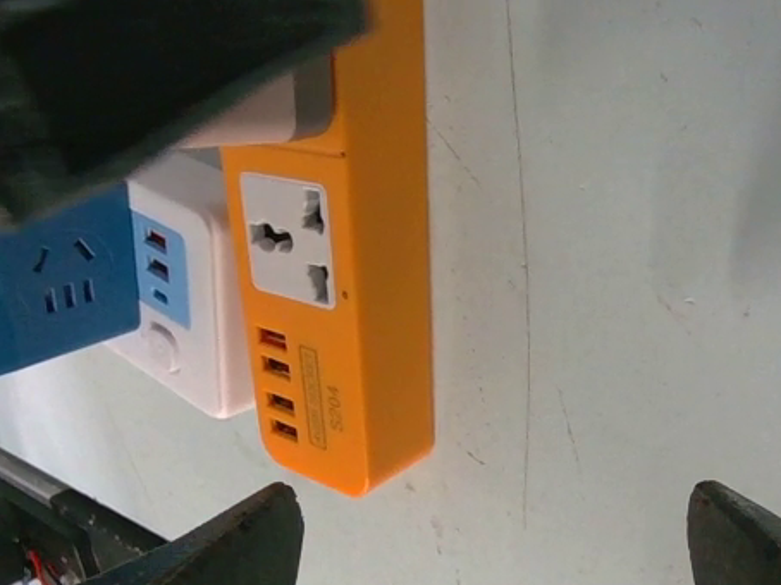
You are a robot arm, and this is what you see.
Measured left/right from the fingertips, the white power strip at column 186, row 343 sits 10.5 cm to the left.
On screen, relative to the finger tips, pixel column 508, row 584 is lower.
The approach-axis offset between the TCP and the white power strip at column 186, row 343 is 9.6 cm.
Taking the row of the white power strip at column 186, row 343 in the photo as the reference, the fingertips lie below it.
